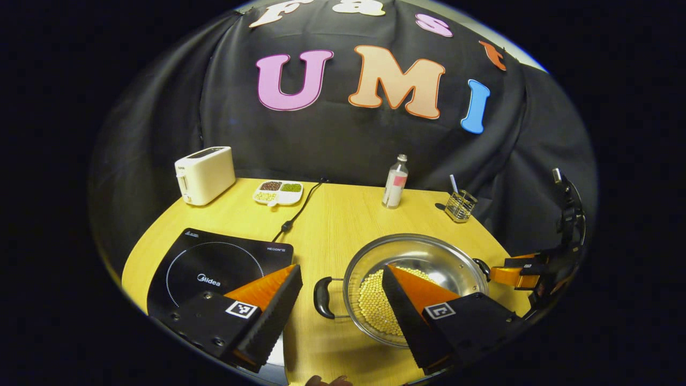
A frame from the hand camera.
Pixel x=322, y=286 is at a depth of 193 millimetres.
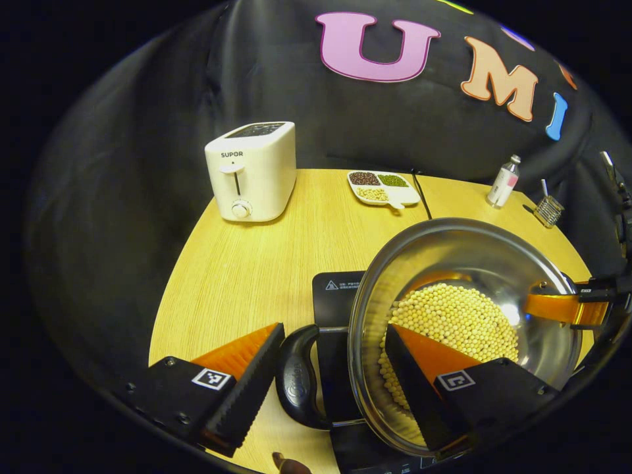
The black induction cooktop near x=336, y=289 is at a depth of 216 millimetres.
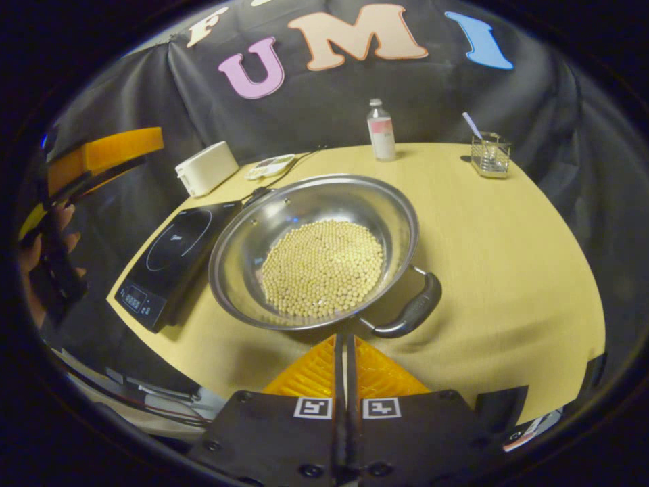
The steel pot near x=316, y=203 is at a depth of 380 millimetres.
